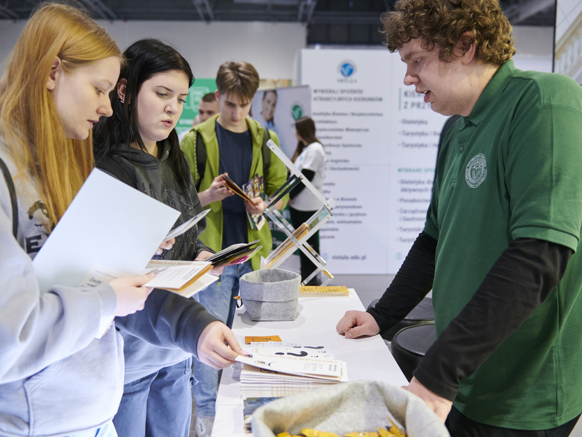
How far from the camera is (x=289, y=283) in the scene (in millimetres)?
1352

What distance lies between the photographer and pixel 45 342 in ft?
2.25

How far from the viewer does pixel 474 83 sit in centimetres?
98

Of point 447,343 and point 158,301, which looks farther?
point 158,301

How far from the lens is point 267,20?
9454 millimetres

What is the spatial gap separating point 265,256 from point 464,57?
5.59 feet

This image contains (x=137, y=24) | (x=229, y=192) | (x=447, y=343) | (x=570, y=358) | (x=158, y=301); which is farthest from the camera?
(x=137, y=24)

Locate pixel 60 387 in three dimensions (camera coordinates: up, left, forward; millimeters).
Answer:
(-278, 379, 769)

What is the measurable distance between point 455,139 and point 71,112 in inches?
32.0

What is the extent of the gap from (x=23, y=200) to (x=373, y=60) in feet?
15.9

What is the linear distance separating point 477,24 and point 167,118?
2.93 ft

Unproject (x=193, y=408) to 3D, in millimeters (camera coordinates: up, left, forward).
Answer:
(-1137, 585, 2801)

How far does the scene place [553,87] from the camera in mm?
838

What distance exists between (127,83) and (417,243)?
3.13ft

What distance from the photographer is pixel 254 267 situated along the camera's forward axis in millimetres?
2313

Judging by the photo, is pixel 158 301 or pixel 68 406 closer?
pixel 68 406

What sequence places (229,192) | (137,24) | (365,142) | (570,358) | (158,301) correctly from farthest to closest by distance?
(137,24)
(365,142)
(229,192)
(158,301)
(570,358)

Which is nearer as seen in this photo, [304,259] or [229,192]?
[229,192]

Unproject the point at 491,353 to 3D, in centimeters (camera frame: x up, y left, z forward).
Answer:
(-23, -34, 79)

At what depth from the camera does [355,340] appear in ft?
3.99

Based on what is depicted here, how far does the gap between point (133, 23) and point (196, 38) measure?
125 centimetres

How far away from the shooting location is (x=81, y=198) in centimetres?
72

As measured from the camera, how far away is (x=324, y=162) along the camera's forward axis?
4429mm
